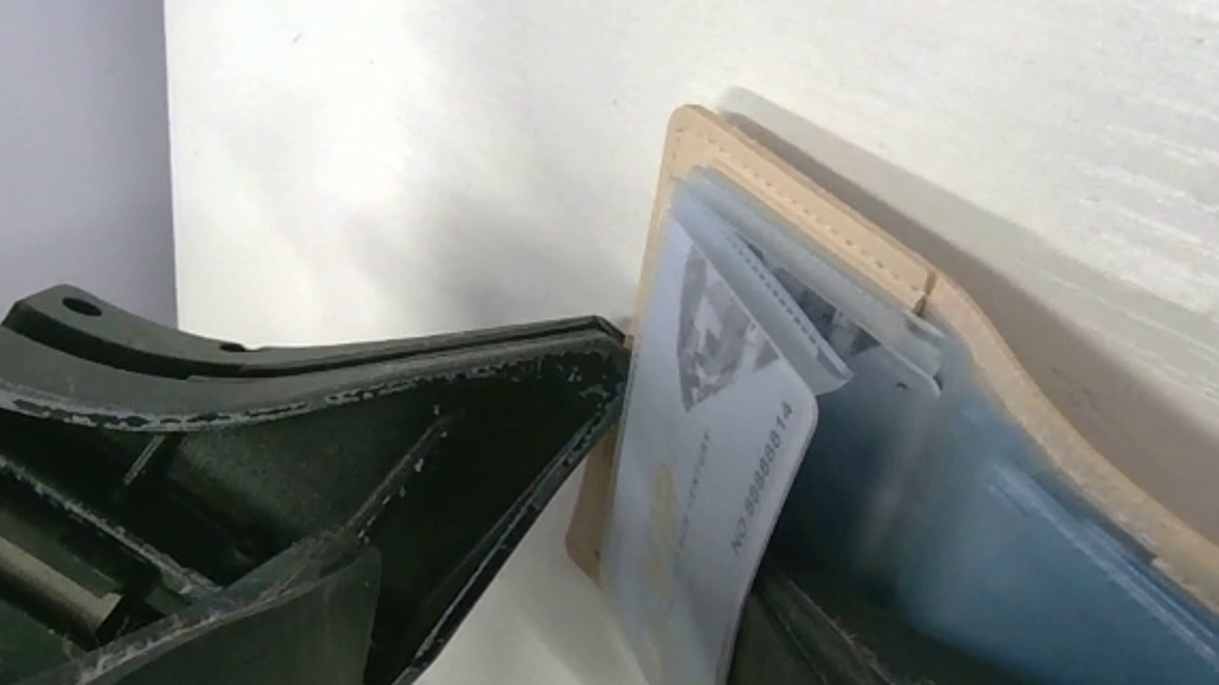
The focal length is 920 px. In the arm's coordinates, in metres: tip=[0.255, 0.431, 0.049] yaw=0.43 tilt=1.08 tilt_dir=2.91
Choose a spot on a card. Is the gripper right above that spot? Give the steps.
Card: at (707, 508)
Going straight down, the gripper lands at: (645, 523)
Gap right in the image ~ 0.022 m
Gap up in the image ~ 0.011 m
Image right, in the arm's axes = (cos(yaw), sin(yaw)) = (cos(0.43), sin(0.43)) = (0.909, 0.417)
Image up, in the arm's axes = (-sin(yaw), cos(yaw)) = (-0.417, 0.909)
Move = gap right * image right + gap up * image up = 0.022 * (0.909, 0.417) + 0.011 * (-0.417, 0.909) = (0.015, 0.019) m
Goal = tip + move = (0.255, 0.431) + (0.015, 0.019) = (0.270, 0.450) m
Distance to move = sqrt(0.015**2 + 0.019**2) = 0.024 m
Lined up (within 0.02 m)? 0.024 >= 0.02, so no
